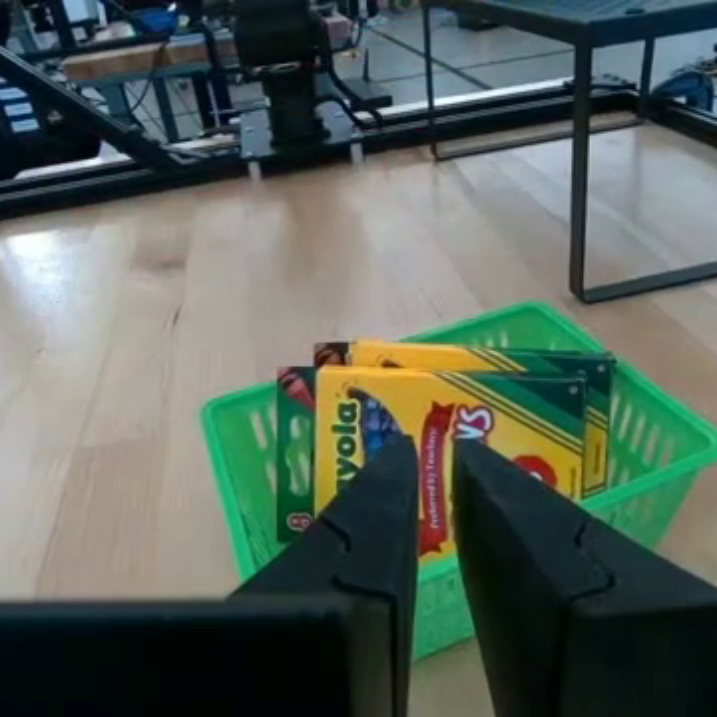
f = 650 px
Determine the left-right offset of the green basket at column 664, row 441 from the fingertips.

Right by 8.5 cm.

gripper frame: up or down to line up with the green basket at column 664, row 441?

Down.

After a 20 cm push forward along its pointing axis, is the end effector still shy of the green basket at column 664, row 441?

No.

